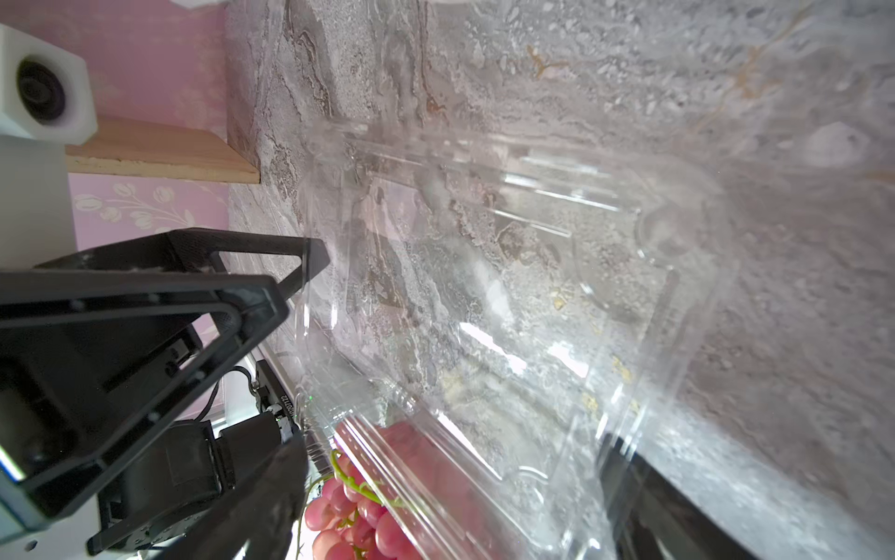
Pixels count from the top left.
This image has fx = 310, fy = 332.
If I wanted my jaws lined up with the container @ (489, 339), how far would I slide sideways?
Looks like 0.8in right.
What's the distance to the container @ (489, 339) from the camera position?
6.4in.
